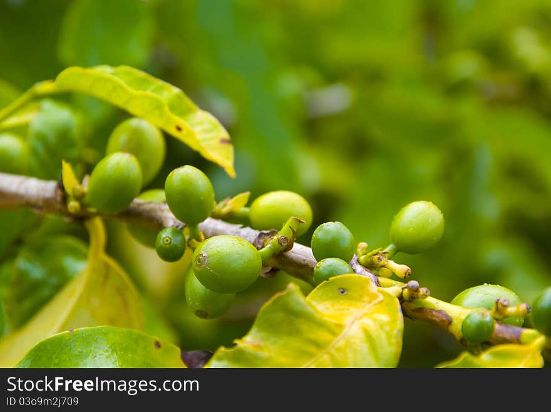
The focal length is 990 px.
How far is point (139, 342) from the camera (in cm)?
22.4
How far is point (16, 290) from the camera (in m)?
0.289
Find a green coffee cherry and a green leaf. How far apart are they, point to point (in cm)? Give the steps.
Green coffee cherry: at (488, 300), depth ≈ 20.7 cm
Green leaf: at (322, 329), depth ≈ 20.0 cm
Difference across the image ≈ 3.5 cm
Depth difference = 20.7 - 20.0 = 0.7 cm
Total distance = sqrt(difference across the image^2 + depth difference^2) = sqrt(3.5^2 + 0.7^2) = 3.6 cm
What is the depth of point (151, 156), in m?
0.267
